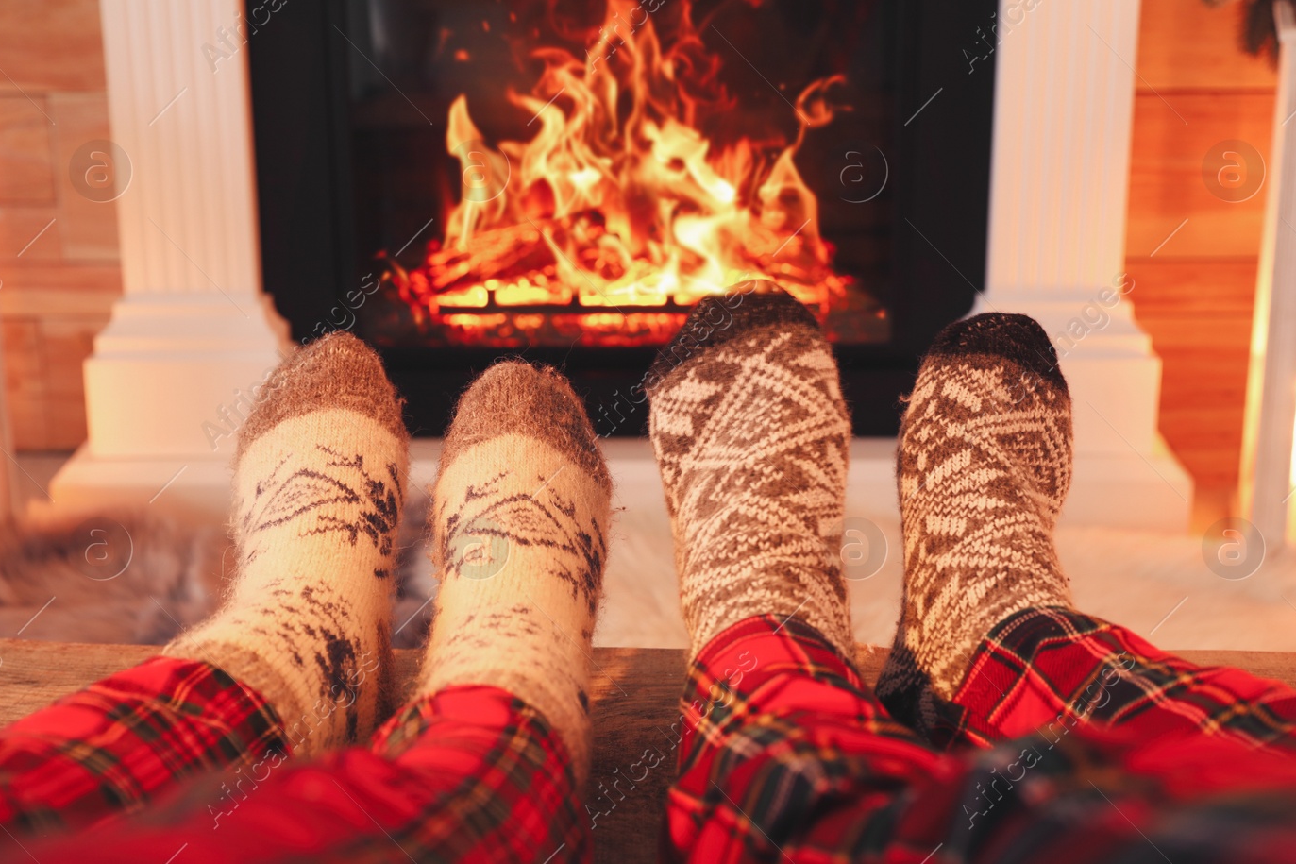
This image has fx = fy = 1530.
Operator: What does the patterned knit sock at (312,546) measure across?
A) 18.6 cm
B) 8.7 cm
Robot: B) 8.7 cm
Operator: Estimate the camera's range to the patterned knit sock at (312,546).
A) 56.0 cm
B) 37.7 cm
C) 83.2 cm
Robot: C) 83.2 cm
